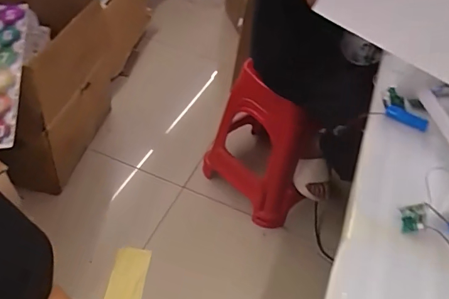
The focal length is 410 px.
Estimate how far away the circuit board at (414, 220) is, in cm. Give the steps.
Edges: (413, 204), (413, 232)
Actual size ≈ 3.4 cm
Size in the image = 232 − 204 = 28 px
Depth = focal length × actual size / size in the image = 410 × 3.4 / 28 = 49.8 cm
